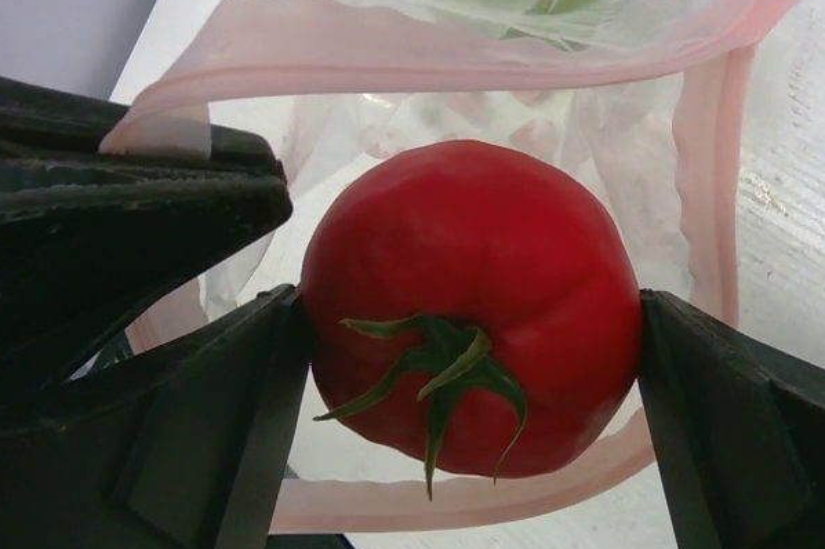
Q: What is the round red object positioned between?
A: The black gripper fingers.
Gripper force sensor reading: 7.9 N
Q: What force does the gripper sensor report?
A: The gripper force sensor reports 7.9 N.
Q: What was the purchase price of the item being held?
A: The photo cannot tell.
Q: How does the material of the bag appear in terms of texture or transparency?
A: The bag appears thin and translucent, with a pink border along its edges.
